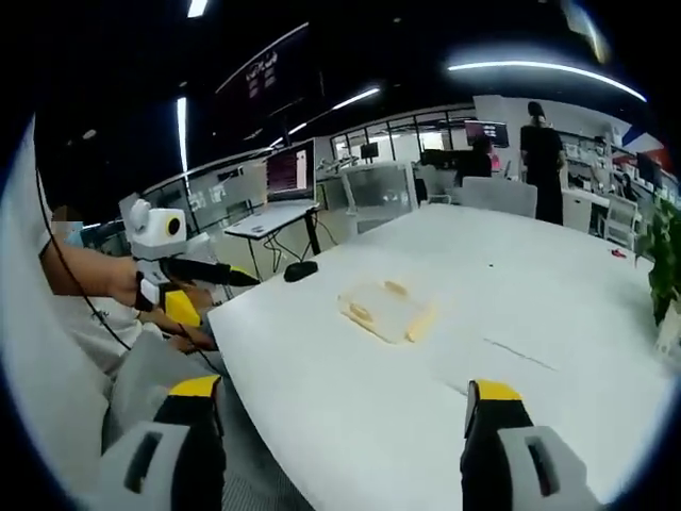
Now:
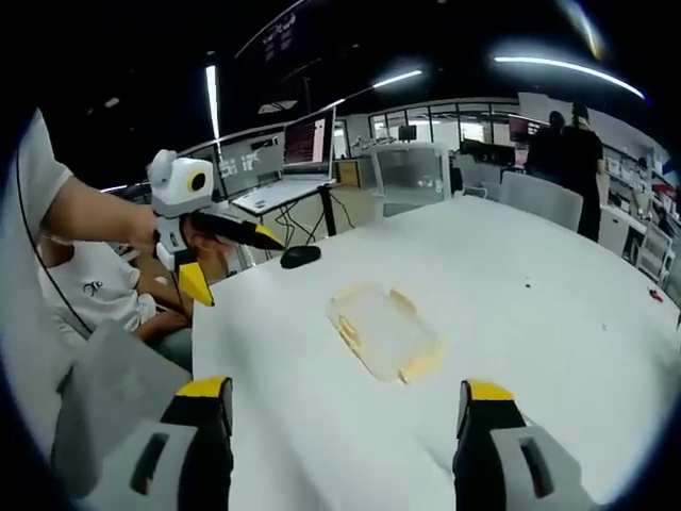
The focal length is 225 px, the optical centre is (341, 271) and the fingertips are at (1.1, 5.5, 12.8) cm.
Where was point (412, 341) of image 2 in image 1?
[410, 314]
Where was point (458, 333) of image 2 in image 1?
[444, 304]
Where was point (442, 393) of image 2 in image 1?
[441, 343]
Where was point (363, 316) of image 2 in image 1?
[369, 302]
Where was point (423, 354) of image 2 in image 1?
[420, 321]
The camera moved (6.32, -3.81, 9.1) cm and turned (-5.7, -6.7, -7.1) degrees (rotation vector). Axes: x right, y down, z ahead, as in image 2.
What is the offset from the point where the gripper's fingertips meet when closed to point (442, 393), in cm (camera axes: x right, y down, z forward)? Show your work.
In image 1: (441, 343)
Lens distortion: too large to triangulate
Depth ≈ 21.2 cm
Right of the camera ≈ 11.5 cm
Down from the camera ≈ 14.1 cm
From the fingertips = (right, down, depth) − fingertips = (11.5, 14.1, 21.2) − (1.1, 5.5, 12.8) = (10.4, 8.6, 8.4) cm
Between the fingers? no
